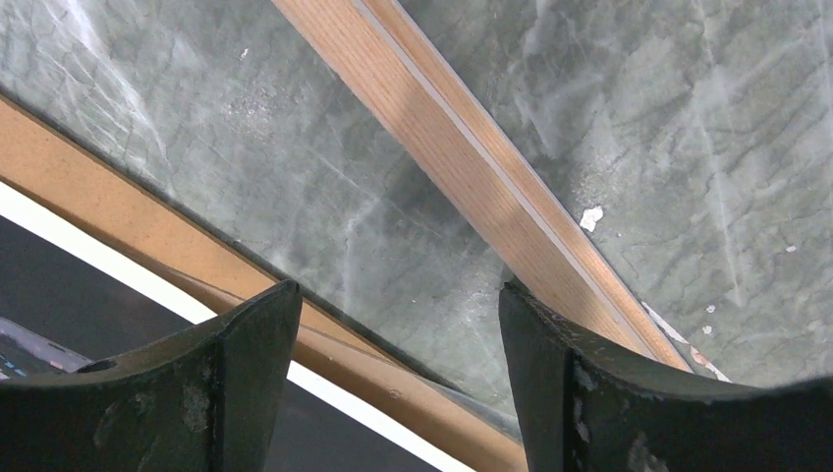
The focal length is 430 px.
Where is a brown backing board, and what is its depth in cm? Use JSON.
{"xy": [362, 33], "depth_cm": 11.9}
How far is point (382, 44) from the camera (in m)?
0.119
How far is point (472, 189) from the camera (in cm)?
13.5
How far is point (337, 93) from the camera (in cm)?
12.9
